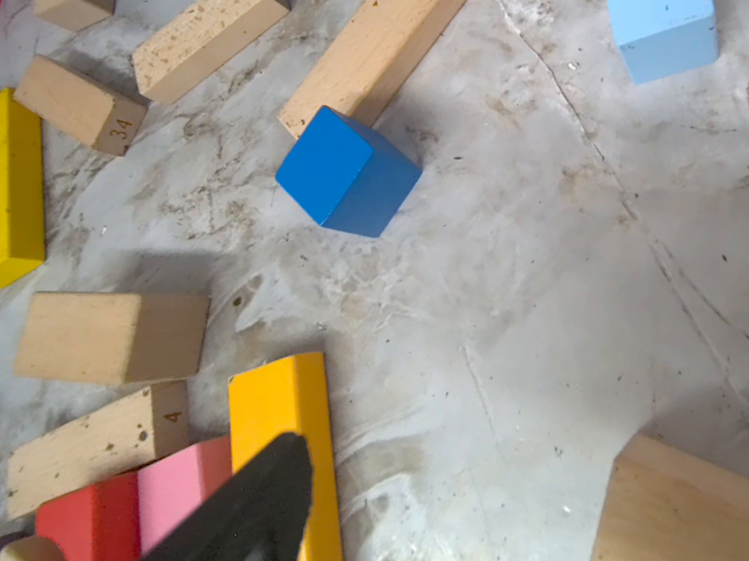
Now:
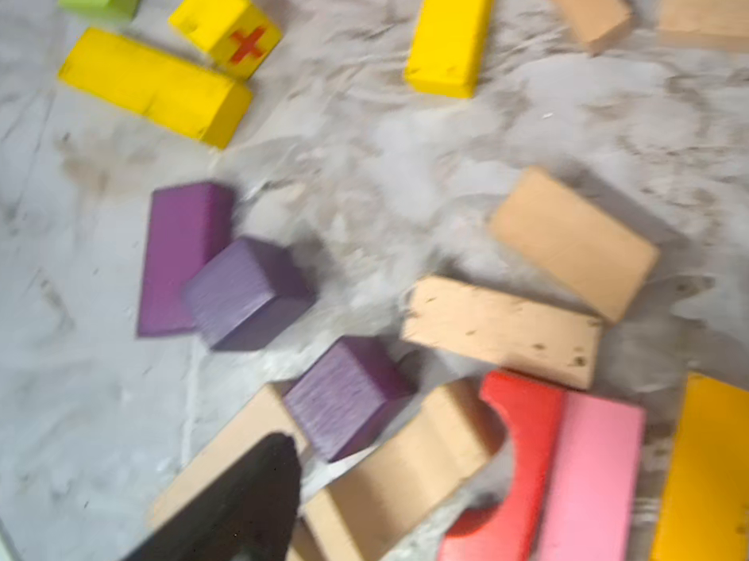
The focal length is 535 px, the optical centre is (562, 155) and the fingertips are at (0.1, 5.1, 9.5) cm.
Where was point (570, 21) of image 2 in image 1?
[83, 139]
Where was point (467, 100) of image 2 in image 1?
[42, 264]
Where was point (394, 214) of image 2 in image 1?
[12, 408]
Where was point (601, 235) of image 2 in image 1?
[92, 315]
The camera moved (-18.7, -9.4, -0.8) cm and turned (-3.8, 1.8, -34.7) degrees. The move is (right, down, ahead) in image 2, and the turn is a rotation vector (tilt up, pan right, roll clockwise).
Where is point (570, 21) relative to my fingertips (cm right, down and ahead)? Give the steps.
Same point in image 1: (83, 139)
Lens distortion: small
With the camera's turn undone = (83, 139) rotated by (3.8, -1.8, 34.7) degrees = (152, -185)
Disparity in x = 152 − 570 = -418 px
Pixels from centre = 152 − 562 = -410 px
Depth = (focal length × move right − pixels from centre × move ahead) ÷ disparity = (535 × (-18.7) − (-410) × (-0.8)) ÷ (-418) = (-10004.5 − 328) ÷ (-418) = -10332.5 ÷ (-418) = 24.7 cm
Right of the camera ≈ 0.4 cm
Down from the camera ≈ -5.7 cm
From the fingertips = (right, down, depth) − fingertips = (0.4, -5.7, 24.7) − (0.1, 5.1, 9.5) = (0.3, -10.8, 15.2) cm
Between the fingers? no
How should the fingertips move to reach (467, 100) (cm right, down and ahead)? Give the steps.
Same point in image 1: (42, 264)
Lens distortion: small
With the camera's turn undone = (42, 264) rotated by (3.8, -1.8, 34.7) degrees = (47, -99)
Disparity in x = 47 − 467 = -420 px
Pixels from centre = 47 − 562 = -515 px
Depth = (focal length × move right − pixels from centre × move ahead) ÷ disparity = (535 × (-18.7) − (-515) × (-0.8)) ÷ (-420) = (-10004.5 − 412) ÷ (-420) = -10416.5 ÷ (-420) = 24.8 cm
Right of the camera = (x − centre x) × depth ÷ focal length = (467 − 562) × 24.8 ÷ 535 = -4.4 cm
Down from the camera = (y − centre y) × depth ÷ focal length = (100 − 155) × 24.8 ÷ 535 = -2.5 cm
From the fingertips = (right, down, depth) − fingertips = (-4.4, -2.5, 24.8) − (0.1, 5.1, 9.5) = (-4.5, -7.6, 15.3) cm
Between the fingers? no
